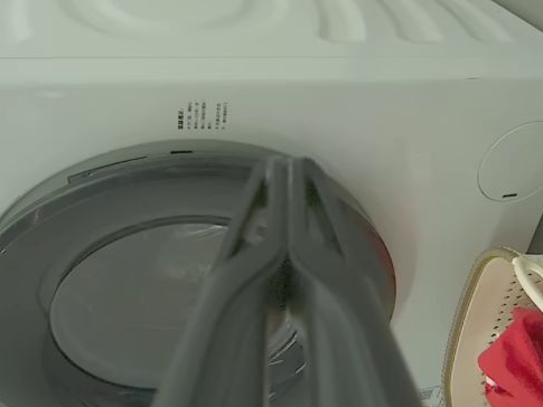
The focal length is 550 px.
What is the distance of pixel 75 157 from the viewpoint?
1.392 feet

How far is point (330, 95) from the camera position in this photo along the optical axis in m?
0.43

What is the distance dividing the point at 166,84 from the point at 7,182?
15.1 cm

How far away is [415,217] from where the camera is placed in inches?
21.05

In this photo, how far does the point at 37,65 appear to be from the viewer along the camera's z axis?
1.318ft

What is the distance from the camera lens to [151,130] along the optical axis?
42.2 cm

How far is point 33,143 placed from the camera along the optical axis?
41.3 cm

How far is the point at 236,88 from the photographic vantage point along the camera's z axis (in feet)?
1.36

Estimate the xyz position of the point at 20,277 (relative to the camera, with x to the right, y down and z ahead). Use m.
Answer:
(-0.210, 0.061, 0.468)

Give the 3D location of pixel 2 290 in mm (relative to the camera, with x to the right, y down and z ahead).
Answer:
(-226, 72, 471)

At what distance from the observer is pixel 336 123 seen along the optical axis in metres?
0.45

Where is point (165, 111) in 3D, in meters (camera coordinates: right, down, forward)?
(-0.083, -0.070, 0.415)

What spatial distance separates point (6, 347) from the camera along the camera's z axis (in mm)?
513
